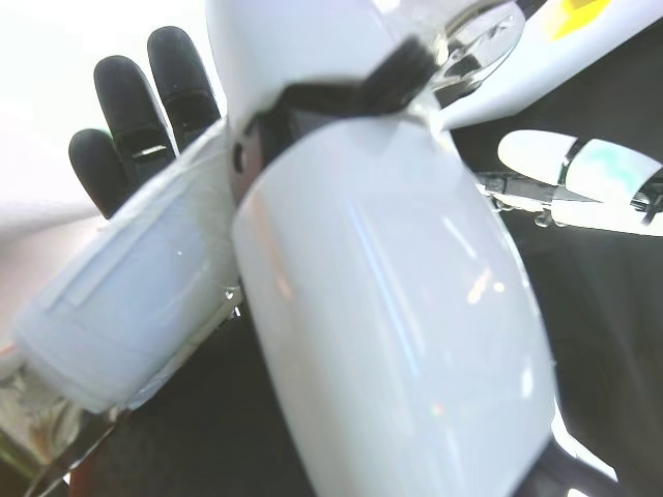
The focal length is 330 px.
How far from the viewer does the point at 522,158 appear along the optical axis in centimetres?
21.8

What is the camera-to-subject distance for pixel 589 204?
0.218m
